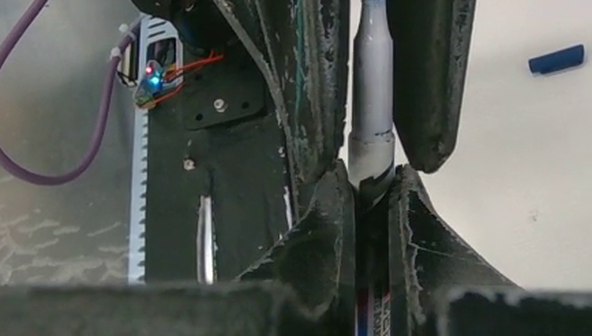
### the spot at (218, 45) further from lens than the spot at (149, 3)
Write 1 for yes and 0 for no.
1

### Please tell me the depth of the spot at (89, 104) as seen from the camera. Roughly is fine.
Roughly 22 inches

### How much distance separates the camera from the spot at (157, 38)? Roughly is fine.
Roughly 22 inches

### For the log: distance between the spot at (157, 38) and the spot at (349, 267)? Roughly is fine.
Roughly 20 inches

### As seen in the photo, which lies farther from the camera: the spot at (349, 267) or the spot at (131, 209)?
The spot at (131, 209)

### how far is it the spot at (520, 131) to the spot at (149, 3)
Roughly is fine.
Roughly 11 inches

